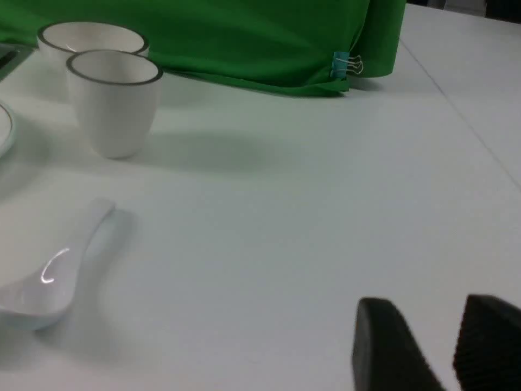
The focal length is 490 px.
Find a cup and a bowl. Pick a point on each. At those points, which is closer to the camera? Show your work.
Cup: pixel (125, 107), depth ≈ 39.5 cm
Bowl: pixel (67, 38), depth ≈ 54.3 cm
Comparison: 39.5 < 54.3
Closer to the camera: cup
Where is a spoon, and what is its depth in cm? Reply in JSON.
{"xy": [31, 302], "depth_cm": 29.5}
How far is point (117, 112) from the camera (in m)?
0.396
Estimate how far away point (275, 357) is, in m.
0.292
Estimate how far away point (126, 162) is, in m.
0.441
